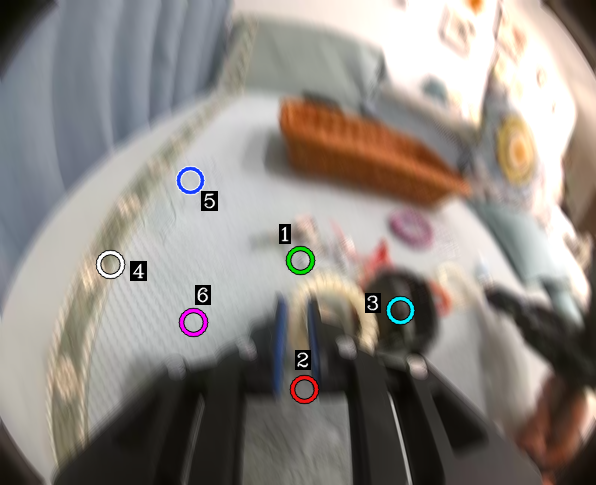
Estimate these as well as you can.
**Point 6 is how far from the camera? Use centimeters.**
Approximately 12.4 cm.

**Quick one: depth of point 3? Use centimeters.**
Approximately 11.6 cm.

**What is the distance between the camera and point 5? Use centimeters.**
Approximately 22.6 cm.

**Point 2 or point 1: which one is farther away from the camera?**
Point 1.

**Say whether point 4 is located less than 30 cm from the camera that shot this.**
Yes.

